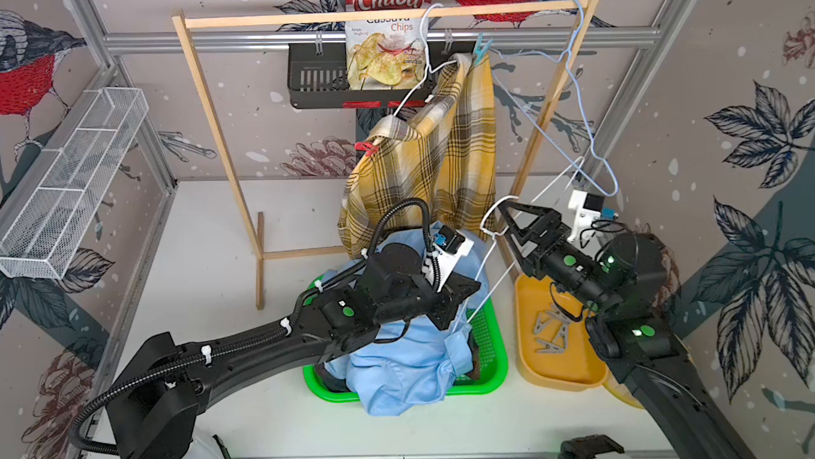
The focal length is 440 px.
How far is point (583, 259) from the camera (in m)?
0.61
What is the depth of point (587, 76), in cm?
107.1
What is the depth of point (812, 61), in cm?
65.0
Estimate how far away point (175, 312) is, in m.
0.98
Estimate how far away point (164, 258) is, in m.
1.08
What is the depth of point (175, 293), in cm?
100.6
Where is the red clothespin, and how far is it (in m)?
(369, 151), 0.693 m
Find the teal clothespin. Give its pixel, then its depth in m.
(481, 49), 0.795 m
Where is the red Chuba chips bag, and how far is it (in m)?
(380, 56), 0.873 m
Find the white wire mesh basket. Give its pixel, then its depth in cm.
(38, 249), 69.8 cm
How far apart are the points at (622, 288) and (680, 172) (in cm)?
56.0
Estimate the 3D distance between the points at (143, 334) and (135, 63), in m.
0.61
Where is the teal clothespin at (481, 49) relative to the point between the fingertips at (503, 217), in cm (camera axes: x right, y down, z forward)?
-0.9, -30.5, 8.8
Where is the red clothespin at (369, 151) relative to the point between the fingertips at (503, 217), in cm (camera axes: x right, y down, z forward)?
-21.6, -10.5, -1.4
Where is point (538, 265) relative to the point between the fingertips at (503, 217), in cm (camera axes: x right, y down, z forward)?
2.3, 6.9, -7.9
